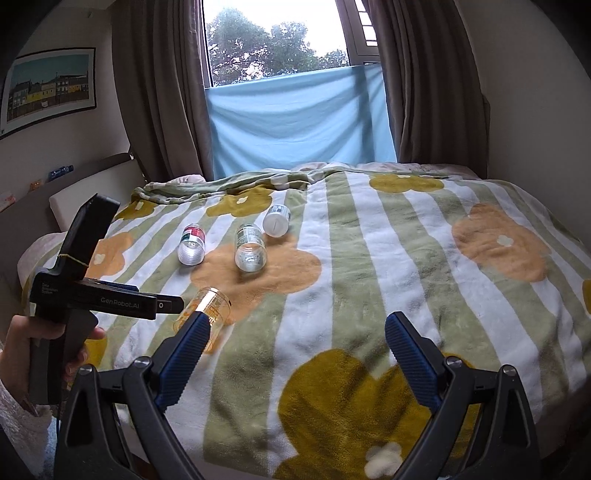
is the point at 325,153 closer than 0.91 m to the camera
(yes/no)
no
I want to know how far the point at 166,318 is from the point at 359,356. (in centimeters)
~31.3 cm
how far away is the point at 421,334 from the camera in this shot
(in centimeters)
~24.0 cm
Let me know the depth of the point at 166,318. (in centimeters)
~33.5 cm
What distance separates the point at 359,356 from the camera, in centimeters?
~23.3 cm
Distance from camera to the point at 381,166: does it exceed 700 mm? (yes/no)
yes
